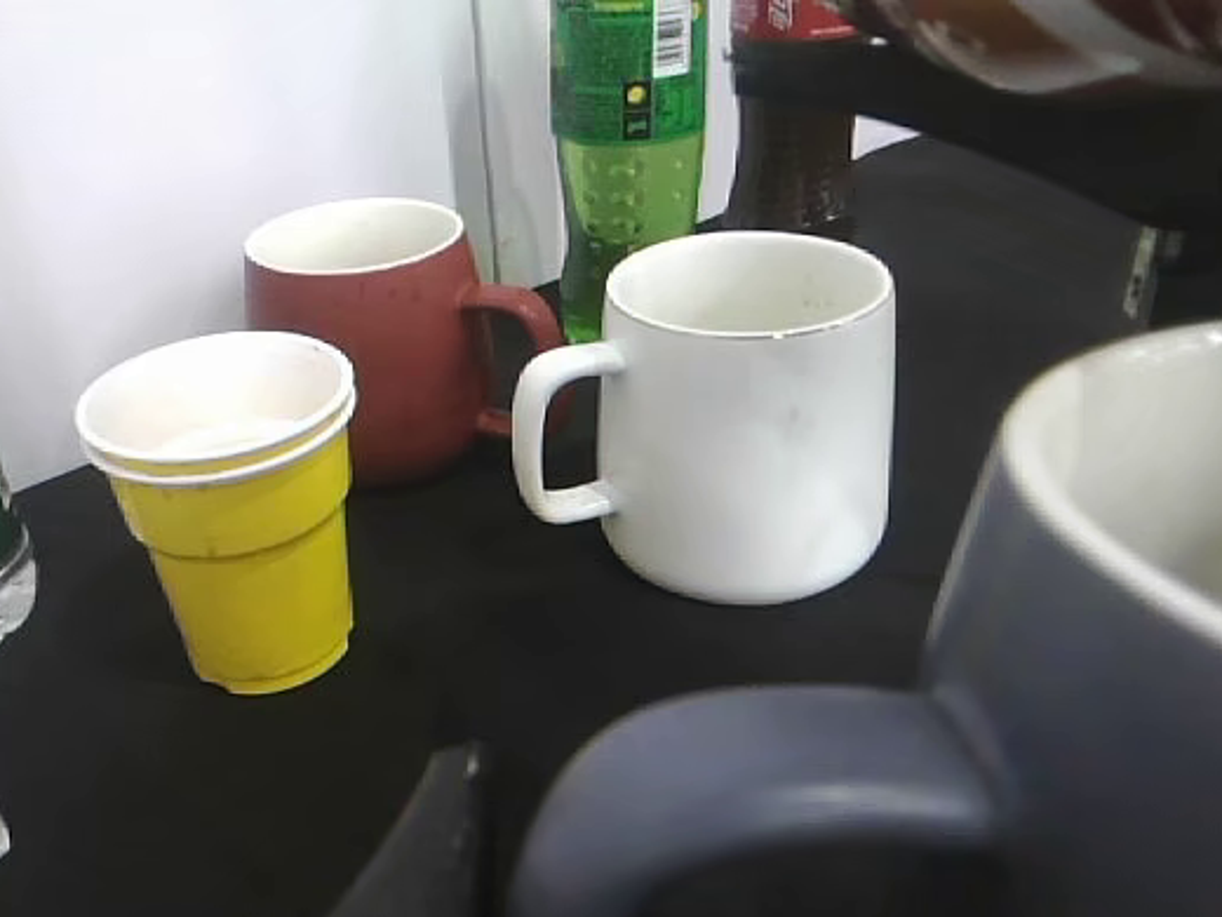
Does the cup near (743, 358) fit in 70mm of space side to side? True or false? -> False.
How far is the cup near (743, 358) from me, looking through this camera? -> 304mm.
